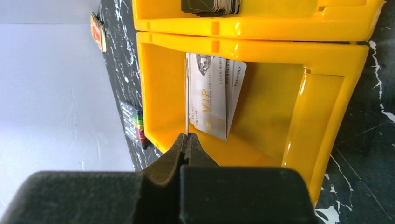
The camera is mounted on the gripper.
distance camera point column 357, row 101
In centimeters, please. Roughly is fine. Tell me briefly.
Roughly 13 cm from the viewpoint.

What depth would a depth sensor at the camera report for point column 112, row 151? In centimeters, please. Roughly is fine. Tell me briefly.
It's roughly 69 cm from the lens.

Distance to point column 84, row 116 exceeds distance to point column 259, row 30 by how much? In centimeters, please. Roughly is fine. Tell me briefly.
It's 56 cm deeper.

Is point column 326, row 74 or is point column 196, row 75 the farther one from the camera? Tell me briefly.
point column 196, row 75

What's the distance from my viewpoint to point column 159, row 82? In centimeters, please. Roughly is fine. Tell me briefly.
That's 22 cm.

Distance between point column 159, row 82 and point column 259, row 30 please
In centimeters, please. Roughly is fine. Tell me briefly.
roughly 14 cm

